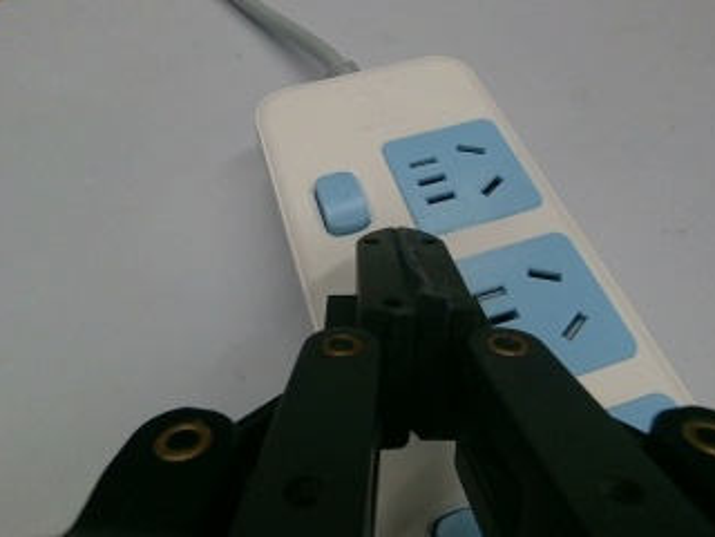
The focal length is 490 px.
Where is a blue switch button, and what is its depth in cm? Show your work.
Position in the image: (340, 202)
Edge pixels: (319, 210), (362, 196)
Apparent size = sqrt((362 - 319)**2 + (210 - 196)**2) = 45 px
Real size ~ 1.2 cm
Distance = focal length * real size / apparent size = 490 * 1.2 / 45 = 13.1 cm
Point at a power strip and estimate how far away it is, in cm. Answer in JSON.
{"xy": [414, 191], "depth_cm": 12.8}
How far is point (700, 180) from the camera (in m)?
0.166
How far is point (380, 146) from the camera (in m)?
0.137
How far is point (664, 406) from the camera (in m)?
0.098
